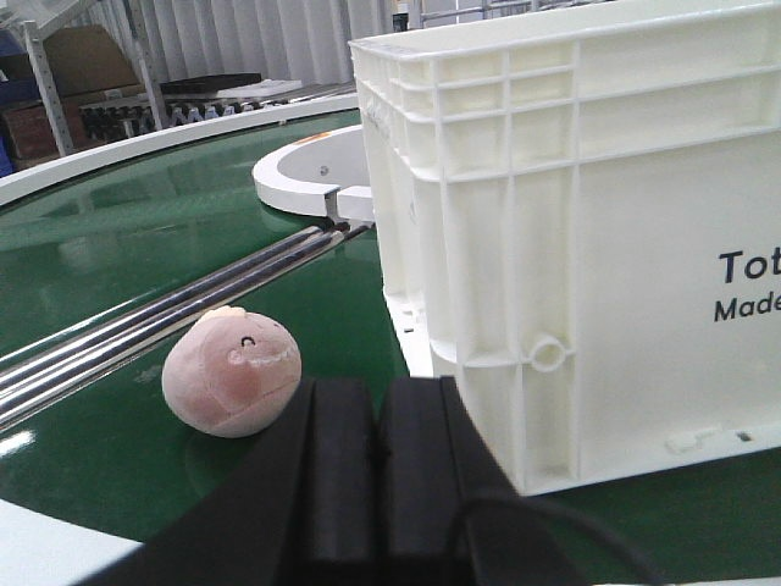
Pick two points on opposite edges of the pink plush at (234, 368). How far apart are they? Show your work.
Physical span ≈ 8.0 cm
Endpoints: (192, 426), (272, 319)
Apparent span = sqrt((272 - 192)^2 + (426 - 319)^2) = 134 px
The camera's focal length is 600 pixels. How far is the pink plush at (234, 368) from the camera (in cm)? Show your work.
Depth = focal length * physical span / apparent span = 600 * 8.0 / 134 = 35.8 cm
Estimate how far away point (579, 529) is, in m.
0.256
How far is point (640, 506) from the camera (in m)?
0.301
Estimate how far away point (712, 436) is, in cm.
31.7
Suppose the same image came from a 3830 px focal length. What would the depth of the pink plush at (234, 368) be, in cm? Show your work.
Depth = focal length * physical span / apparent span = 3830 * 8.0 / 134 = 228.7 cm
